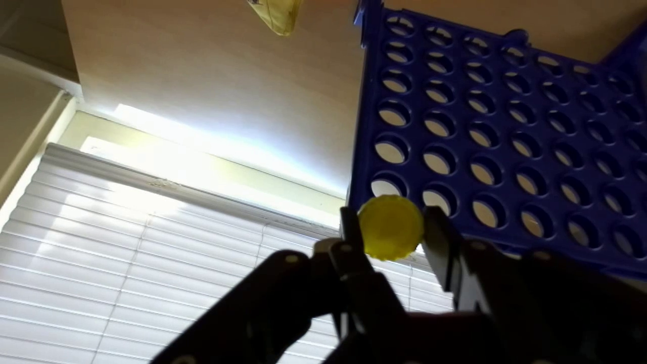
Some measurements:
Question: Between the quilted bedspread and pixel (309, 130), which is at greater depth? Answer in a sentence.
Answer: I don't see the quilted bedspread anywhere in the frame.

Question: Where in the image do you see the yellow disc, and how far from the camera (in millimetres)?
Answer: (390, 232), 157mm

